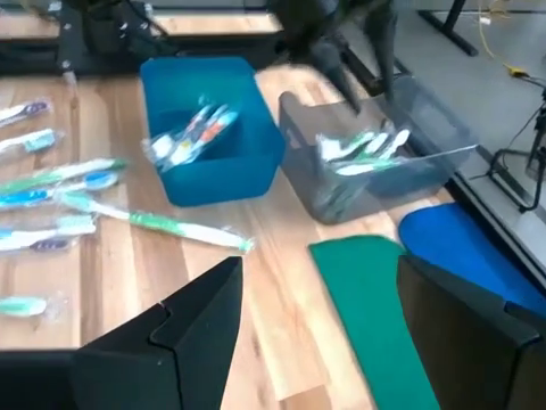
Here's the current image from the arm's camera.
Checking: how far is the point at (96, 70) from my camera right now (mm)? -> approximately 500 mm
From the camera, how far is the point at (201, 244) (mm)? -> approximately 354 mm
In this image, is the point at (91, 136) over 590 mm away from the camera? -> no
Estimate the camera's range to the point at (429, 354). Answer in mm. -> approximately 85 mm
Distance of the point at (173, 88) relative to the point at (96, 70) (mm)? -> approximately 127 mm
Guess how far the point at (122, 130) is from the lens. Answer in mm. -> approximately 447 mm
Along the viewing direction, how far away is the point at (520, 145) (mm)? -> approximately 1954 mm
